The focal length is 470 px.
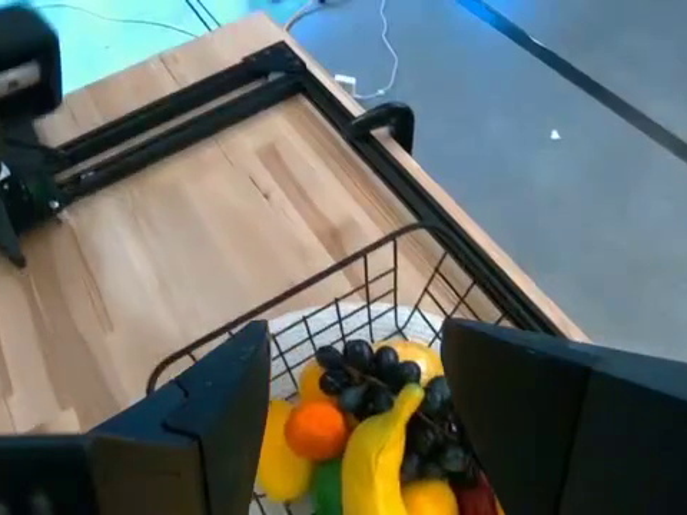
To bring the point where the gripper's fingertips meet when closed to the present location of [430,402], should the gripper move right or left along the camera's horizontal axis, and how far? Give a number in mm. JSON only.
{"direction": "right", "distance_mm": 52}

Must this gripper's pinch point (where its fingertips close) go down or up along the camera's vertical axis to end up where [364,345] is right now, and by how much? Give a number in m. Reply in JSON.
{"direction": "down", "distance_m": 0.043}

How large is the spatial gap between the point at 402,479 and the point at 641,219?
1.52 meters

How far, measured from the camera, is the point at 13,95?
22.1 cm

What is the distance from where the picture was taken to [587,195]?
5.115ft

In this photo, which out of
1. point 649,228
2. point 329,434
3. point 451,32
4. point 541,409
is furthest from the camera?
point 451,32

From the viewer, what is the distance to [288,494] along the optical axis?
1.057 feet

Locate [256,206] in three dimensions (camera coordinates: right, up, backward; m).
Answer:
(-0.092, 0.054, -0.487)

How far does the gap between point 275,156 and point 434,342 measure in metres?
0.27

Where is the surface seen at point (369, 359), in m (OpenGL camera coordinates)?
(0.018, -0.071, -0.323)

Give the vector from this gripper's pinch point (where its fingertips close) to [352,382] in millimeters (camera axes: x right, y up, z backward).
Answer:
(2, -67, -211)

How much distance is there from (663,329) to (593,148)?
0.67m

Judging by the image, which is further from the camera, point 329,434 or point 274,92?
point 274,92

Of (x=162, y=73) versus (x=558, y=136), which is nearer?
(x=162, y=73)

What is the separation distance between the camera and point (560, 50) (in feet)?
6.32

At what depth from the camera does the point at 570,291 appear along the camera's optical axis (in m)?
1.39

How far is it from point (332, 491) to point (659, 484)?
296mm

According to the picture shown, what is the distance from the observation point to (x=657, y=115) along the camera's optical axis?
5.687 ft

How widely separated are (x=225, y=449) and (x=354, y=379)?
0.26 m

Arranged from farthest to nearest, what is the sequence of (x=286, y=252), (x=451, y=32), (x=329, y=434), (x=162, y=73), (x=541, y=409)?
(x=451, y=32) > (x=162, y=73) > (x=286, y=252) > (x=329, y=434) > (x=541, y=409)

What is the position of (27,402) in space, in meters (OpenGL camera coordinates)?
(-0.276, -0.127, -0.386)

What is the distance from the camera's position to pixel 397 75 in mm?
1877

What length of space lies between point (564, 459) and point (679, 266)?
1662 millimetres

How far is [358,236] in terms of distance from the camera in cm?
46.6

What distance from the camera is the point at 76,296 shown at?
436mm

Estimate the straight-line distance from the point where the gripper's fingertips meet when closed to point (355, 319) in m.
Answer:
0.31

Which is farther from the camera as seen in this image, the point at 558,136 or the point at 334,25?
the point at 334,25
